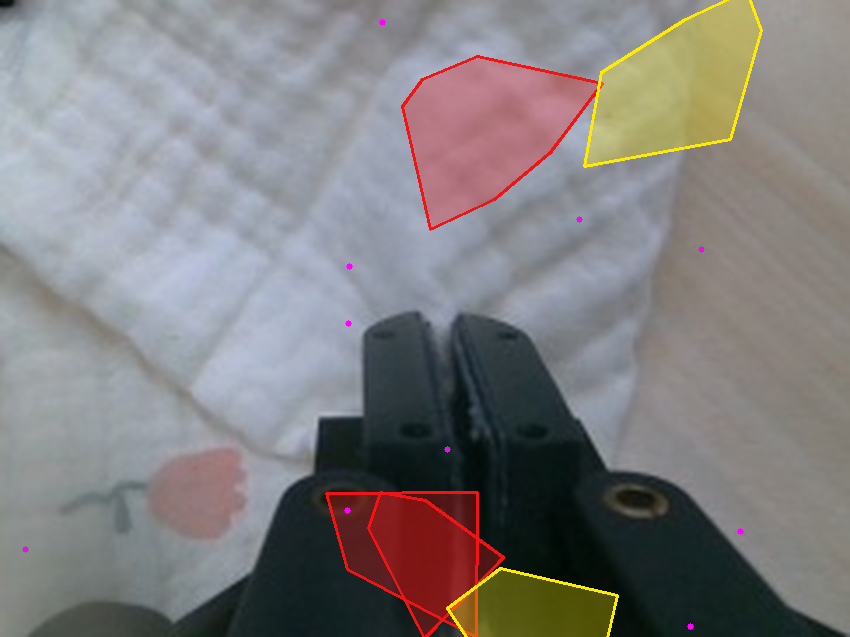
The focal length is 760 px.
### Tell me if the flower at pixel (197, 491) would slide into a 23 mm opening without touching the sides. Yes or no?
Yes

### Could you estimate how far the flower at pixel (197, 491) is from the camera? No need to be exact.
94 mm

